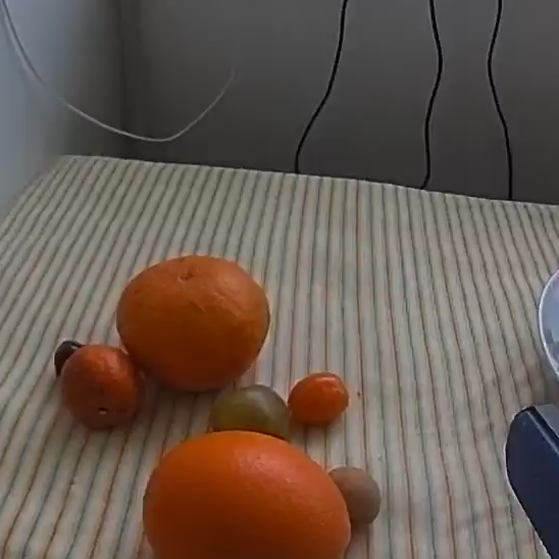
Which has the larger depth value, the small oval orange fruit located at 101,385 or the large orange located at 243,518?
The small oval orange fruit.
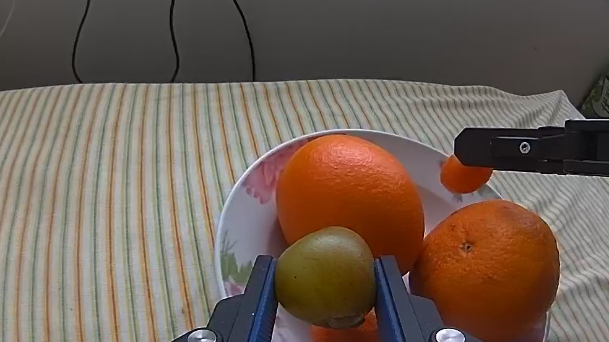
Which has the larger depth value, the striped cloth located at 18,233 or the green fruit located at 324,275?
The striped cloth.
